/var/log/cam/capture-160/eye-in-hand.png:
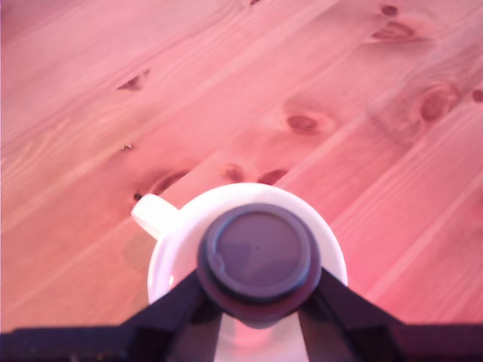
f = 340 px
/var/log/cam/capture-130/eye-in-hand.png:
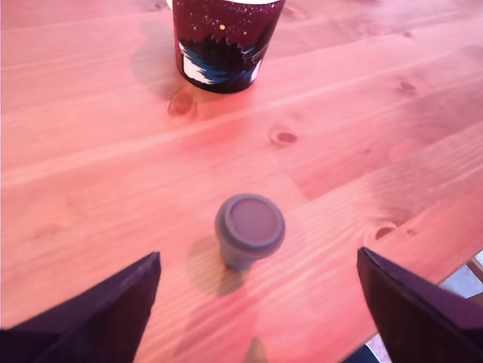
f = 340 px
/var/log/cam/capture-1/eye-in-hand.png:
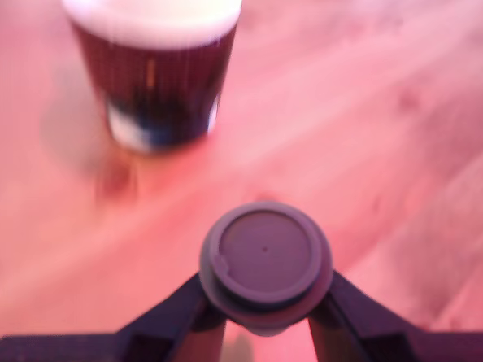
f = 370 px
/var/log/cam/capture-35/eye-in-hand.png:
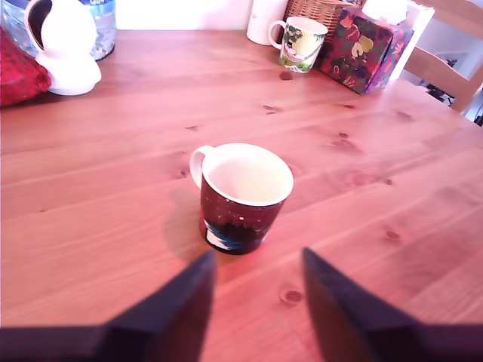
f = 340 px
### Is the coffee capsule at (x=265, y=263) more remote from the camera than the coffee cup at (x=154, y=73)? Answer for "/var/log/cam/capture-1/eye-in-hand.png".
no

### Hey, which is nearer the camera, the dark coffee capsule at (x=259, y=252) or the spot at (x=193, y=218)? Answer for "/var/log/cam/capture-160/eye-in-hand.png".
dark coffee capsule at (x=259, y=252)

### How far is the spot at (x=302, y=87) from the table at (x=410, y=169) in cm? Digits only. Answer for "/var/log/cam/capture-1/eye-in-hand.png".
9.9

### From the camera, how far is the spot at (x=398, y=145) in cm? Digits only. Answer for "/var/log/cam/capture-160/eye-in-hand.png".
26.0

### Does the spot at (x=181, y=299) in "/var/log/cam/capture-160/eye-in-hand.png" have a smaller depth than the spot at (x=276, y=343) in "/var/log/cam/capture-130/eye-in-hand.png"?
yes

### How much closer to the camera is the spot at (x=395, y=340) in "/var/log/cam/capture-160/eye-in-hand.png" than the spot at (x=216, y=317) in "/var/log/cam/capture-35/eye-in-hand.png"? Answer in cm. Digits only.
22.9

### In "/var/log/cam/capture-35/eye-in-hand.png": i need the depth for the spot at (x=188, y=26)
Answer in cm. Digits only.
73.7

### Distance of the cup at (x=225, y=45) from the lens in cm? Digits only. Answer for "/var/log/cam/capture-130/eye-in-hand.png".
23.7

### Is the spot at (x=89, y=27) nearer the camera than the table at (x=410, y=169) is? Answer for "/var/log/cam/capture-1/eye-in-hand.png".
yes

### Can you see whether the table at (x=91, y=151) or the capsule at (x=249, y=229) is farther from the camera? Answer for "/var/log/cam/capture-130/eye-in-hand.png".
table

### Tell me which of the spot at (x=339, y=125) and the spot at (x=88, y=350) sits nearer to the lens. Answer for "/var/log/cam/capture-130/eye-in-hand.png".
spot at (x=88, y=350)

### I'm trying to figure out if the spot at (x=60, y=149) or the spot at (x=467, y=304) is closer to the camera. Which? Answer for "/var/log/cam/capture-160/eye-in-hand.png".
spot at (x=467, y=304)

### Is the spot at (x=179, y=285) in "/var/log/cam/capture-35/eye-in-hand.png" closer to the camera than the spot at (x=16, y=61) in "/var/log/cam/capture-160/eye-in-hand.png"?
yes

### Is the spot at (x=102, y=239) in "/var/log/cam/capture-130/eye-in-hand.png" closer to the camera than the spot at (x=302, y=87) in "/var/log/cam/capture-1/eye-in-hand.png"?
yes

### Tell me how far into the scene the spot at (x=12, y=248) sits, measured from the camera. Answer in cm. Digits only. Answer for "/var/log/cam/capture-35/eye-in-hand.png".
28.9

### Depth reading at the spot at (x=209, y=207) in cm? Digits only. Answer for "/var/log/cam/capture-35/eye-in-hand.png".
29.8

